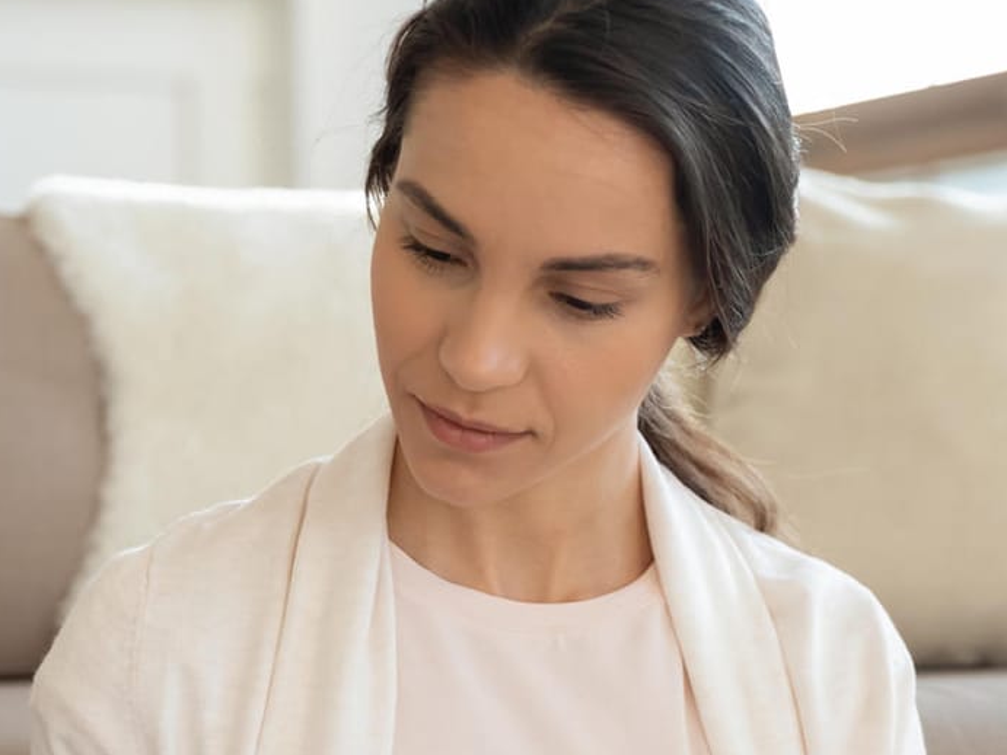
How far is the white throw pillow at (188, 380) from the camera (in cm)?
201.0
